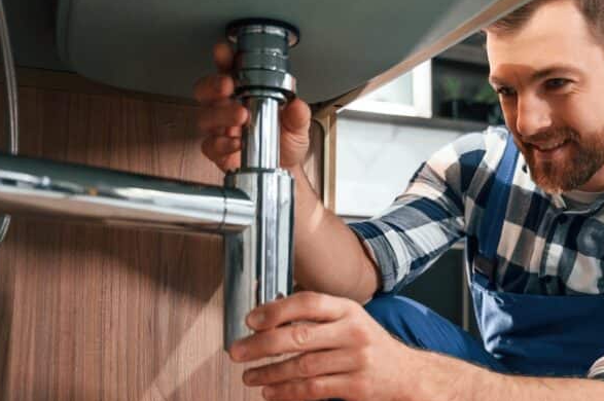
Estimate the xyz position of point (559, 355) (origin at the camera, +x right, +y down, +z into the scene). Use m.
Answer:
(0.33, 0.20, 0.94)

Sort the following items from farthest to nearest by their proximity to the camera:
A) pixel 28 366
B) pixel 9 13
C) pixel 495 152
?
1. pixel 495 152
2. pixel 28 366
3. pixel 9 13

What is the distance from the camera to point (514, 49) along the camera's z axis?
87cm

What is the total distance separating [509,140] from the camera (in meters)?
1.06

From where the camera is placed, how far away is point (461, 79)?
279 centimetres

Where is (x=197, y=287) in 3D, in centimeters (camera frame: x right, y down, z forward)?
(-10, 9, 75)

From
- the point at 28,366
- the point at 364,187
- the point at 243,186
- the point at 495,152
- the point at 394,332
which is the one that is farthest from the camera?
the point at 364,187

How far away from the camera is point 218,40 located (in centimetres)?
52

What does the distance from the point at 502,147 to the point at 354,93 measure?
0.43 meters

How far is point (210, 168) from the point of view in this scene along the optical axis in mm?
770

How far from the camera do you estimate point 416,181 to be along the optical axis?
1.09m

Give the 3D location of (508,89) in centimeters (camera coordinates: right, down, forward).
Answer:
(26, -14, 92)

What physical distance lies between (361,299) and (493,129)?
0.40m

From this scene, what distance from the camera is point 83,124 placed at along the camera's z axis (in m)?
0.73

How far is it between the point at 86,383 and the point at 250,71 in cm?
36

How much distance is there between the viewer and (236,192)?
0.45m

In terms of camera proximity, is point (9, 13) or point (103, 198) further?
point (9, 13)

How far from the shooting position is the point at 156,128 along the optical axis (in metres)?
0.76

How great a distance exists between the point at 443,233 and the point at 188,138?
0.41 m

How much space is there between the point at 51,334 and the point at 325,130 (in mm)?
343

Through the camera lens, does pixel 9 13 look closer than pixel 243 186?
No

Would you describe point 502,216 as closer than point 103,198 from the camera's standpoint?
No

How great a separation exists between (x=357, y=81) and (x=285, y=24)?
17cm
